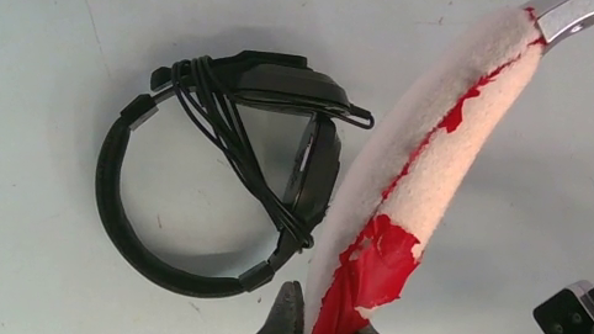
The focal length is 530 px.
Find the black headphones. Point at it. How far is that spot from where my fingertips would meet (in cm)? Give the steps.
Where the fingertips would meet: at (322, 295), depth ≈ 14.9 cm
Black headphones: at (269, 81), depth ≈ 36.1 cm
Ahead = object depth − fingertip depth = 36.1 − 14.9 = 21.2 cm
Right of the fingertips ≈ -3.9 cm
Down from the fingertips ≈ -12.0 cm
Distance = √(ahead² + right² + down²) = √(21.2² + (-3.9)² + (-12.0)²) = 24.7 cm
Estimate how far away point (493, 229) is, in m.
0.497
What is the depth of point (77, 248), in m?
0.383
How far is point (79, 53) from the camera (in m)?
0.384
